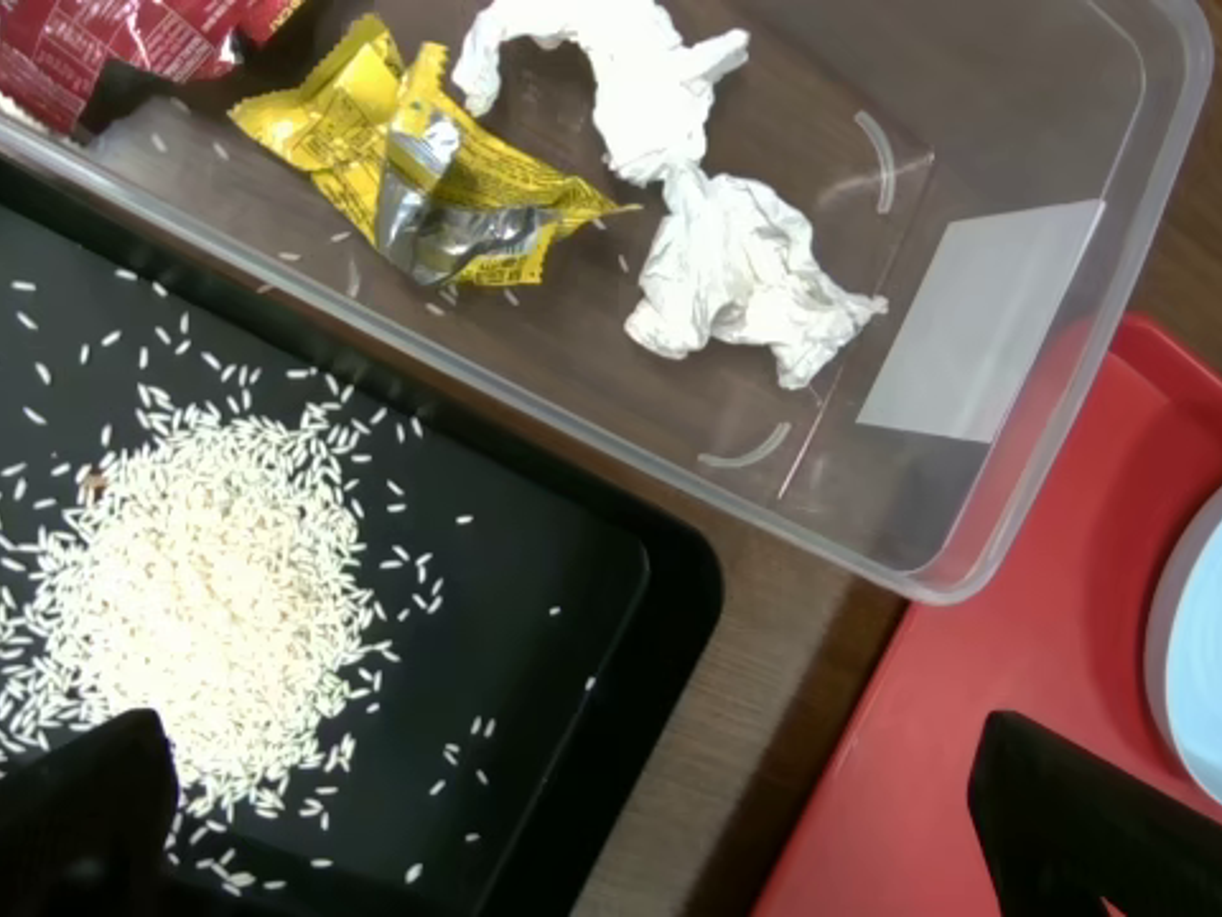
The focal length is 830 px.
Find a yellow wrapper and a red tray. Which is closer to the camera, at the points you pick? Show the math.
Yellow wrapper: pixel (467, 217), depth ≈ 24.0 cm
Red tray: pixel (1032, 650), depth ≈ 35.3 cm
Comparison: 24.0 < 35.3
Closer: yellow wrapper
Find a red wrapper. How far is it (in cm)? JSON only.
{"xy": [49, 42], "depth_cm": 21.4}
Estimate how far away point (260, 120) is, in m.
0.24
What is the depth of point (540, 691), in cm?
29.1
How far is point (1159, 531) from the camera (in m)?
0.37
